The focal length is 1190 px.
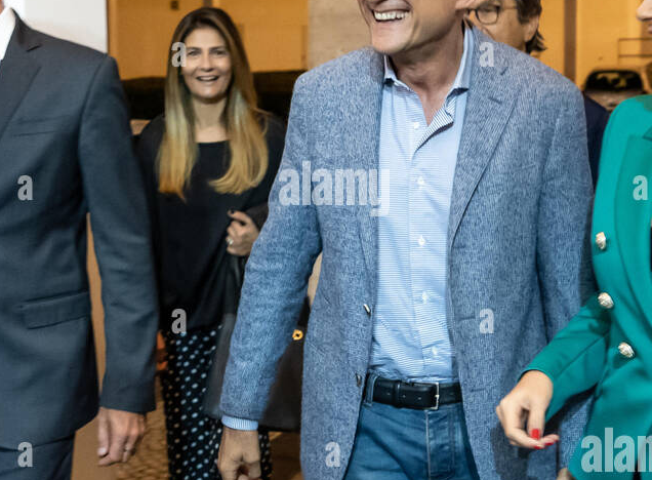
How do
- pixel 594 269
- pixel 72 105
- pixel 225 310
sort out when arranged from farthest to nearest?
pixel 225 310 > pixel 72 105 > pixel 594 269

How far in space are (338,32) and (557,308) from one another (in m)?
6.00

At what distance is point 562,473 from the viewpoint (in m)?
2.53

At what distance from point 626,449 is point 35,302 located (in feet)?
4.81

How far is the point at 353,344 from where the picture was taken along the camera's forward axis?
263 cm

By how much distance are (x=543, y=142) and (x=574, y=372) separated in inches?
21.1

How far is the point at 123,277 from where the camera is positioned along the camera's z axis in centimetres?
303

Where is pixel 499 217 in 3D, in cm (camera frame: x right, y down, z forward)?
(38, -5, 259)

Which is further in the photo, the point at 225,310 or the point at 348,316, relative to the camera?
the point at 225,310

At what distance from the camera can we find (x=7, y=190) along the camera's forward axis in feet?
9.43

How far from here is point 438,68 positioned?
268 centimetres

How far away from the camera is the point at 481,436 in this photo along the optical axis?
2575 millimetres

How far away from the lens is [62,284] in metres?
2.98

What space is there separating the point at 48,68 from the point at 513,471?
148 cm

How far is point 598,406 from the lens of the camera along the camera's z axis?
2405 mm

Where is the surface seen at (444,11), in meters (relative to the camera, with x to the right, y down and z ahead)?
(0.26, -0.50, 2.60)

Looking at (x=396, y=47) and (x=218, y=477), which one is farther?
(x=218, y=477)

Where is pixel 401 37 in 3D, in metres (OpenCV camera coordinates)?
(0.16, -0.44, 2.59)

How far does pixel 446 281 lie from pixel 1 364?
1.11m

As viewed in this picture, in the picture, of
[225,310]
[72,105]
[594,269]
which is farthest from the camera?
[225,310]

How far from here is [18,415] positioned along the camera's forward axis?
9.48 ft

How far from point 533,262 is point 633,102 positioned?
0.42 meters

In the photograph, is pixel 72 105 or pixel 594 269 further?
pixel 72 105
